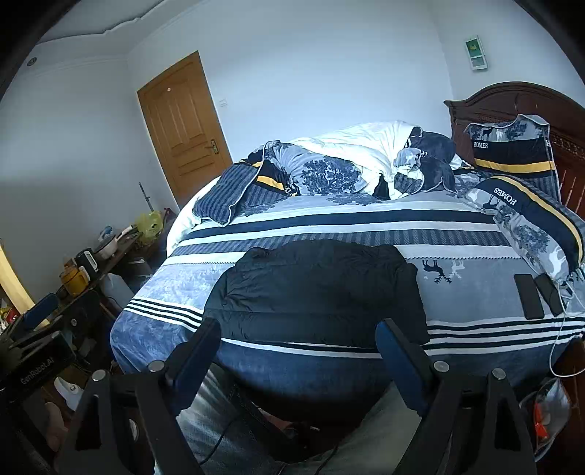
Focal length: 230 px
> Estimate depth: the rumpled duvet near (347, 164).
1.06 meters
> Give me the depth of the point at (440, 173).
0.88 meters
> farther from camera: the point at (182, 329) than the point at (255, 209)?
No
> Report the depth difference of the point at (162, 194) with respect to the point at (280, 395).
1.91 meters
